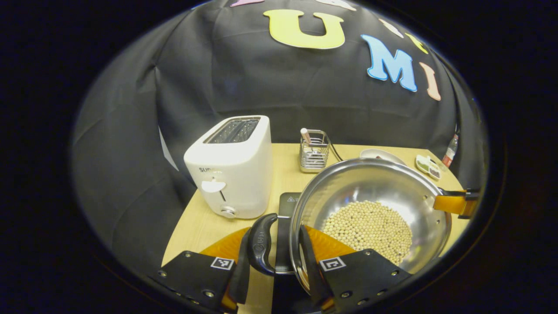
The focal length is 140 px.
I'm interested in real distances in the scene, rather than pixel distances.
range the spot at pixel (388,100) to the spot at pixel (369,73) - 18.8 cm
depth at the spot at pixel (379,230) - 16.0 cm
depth at the spot at pixel (307,124) - 56.7 cm
range the spot at pixel (335,168) to the spot at pixel (379,230) - 15.2 cm
depth of the spot at pixel (335,168) - 20.5 cm
depth to the spot at pixel (352,167) - 21.1 cm
distance from the spot at pixel (246,253) to the spot at pixel (307,124) - 56.7 cm
the spot at pixel (369,73) observed depth - 39.7 cm
